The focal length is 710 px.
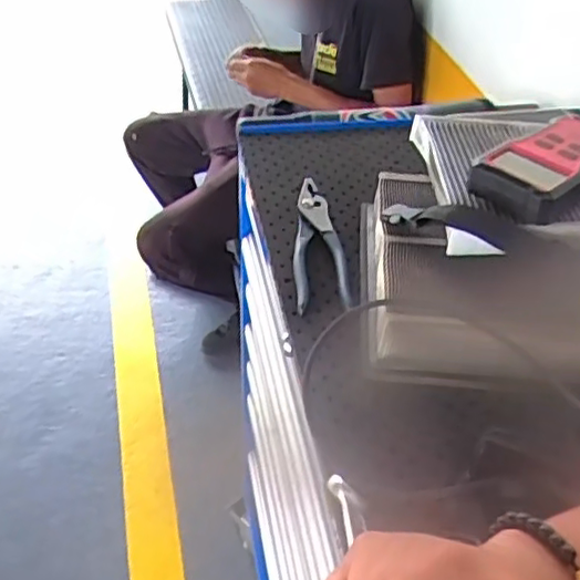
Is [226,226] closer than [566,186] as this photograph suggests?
No

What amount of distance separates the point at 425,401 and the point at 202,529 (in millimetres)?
1063

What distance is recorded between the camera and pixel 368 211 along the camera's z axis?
2.297 ft

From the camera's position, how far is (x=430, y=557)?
238 mm

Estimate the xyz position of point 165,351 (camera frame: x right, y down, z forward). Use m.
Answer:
(-0.318, 0.157, 1.823)

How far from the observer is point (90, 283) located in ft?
6.750

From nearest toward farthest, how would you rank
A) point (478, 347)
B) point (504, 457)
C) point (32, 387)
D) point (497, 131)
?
point (504, 457), point (478, 347), point (497, 131), point (32, 387)

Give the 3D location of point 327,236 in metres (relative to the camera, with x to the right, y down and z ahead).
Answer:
(0.036, -0.052, 0.696)

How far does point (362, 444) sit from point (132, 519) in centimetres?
112.7

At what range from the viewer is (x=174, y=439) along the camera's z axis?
1.644 m

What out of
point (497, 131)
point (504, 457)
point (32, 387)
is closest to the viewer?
point (504, 457)

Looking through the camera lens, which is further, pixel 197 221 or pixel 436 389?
pixel 197 221

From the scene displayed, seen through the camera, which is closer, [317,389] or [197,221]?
[317,389]

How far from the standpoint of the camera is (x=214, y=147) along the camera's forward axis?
66.34 inches

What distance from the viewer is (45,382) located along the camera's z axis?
70.15 inches

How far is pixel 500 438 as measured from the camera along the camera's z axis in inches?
19.59

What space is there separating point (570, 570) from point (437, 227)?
361 millimetres

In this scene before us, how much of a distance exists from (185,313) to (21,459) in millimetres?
548

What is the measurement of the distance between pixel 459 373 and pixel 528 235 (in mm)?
131

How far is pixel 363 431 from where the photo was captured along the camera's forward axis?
534 millimetres

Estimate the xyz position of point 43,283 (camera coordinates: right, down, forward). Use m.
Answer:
(-0.700, -0.017, 2.047)

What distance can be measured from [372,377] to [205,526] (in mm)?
1048

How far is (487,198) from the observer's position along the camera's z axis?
1.990 feet
